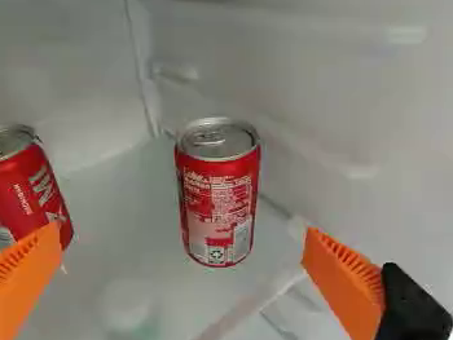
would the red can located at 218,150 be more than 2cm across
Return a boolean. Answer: true
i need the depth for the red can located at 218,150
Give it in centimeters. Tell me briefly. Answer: Depth: 18.9cm.
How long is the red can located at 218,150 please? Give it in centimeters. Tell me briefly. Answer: Somewhere around 11.0cm.
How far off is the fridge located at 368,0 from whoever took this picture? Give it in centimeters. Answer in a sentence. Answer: The camera is 16.3cm from the fridge located at 368,0.
